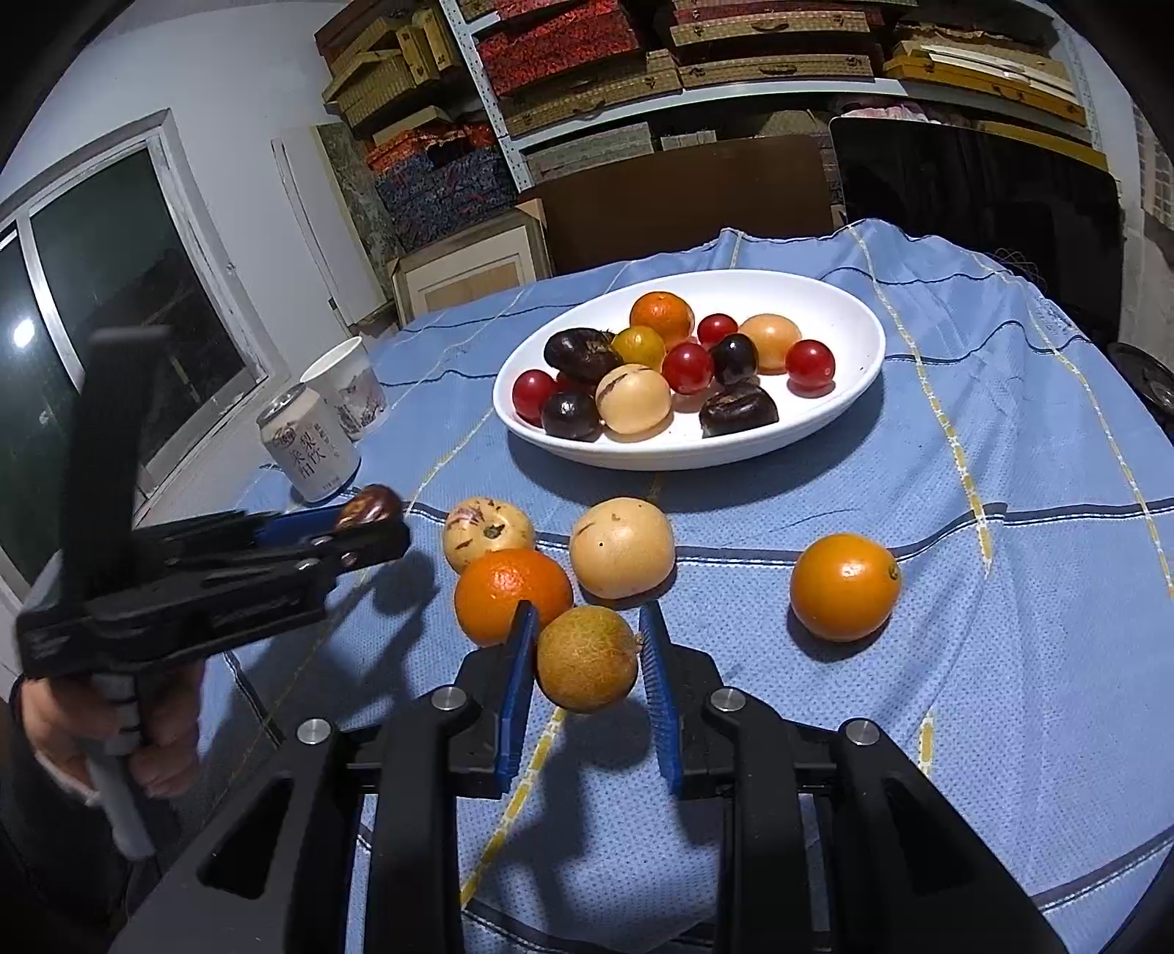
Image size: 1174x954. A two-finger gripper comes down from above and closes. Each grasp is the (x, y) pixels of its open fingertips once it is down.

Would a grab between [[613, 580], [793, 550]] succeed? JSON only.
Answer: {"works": false, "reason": "finger_hits_object"}

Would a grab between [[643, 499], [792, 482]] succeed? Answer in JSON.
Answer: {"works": false, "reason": "misses"}

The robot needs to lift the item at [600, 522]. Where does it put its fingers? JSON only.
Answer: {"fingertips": [[553, 565], [712, 561]]}

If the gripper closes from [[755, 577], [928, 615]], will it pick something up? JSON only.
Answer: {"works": true}

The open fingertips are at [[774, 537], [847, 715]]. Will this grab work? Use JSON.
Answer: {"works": true}

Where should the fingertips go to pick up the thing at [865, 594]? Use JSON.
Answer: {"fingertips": [[762, 588], [917, 625]]}

